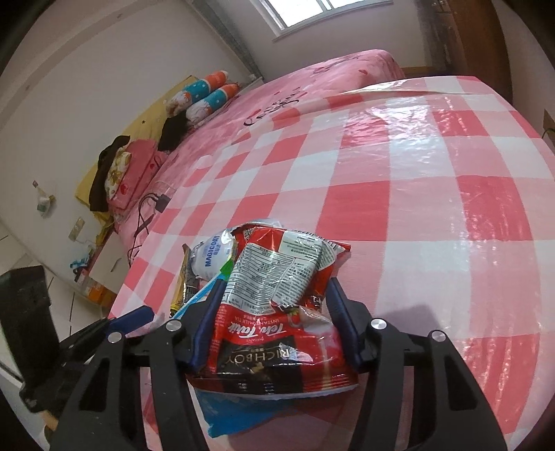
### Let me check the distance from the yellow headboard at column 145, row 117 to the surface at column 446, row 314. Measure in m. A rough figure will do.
Somewhere around 2.56 m.

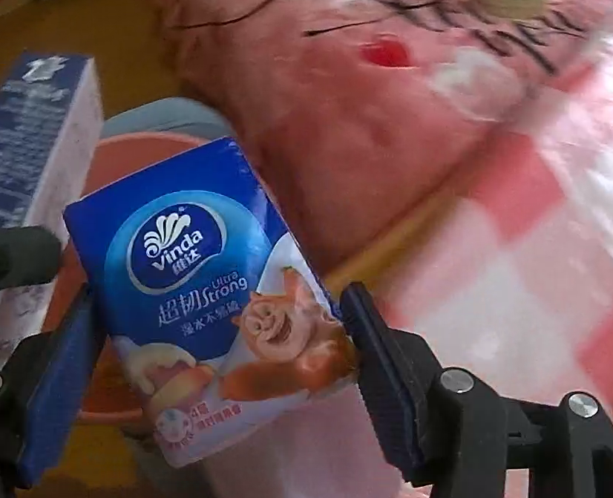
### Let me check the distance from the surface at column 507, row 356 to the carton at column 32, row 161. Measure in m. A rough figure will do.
Somewhere around 0.19 m.

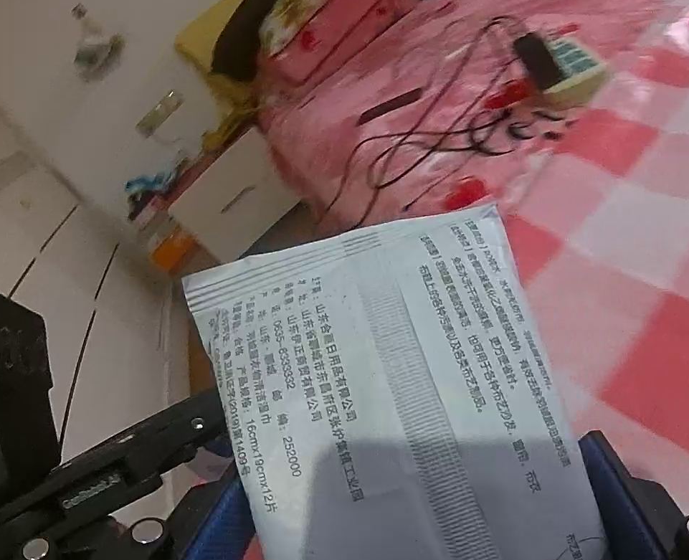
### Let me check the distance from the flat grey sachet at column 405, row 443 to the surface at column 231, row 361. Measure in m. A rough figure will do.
Somewhere around 0.05 m.

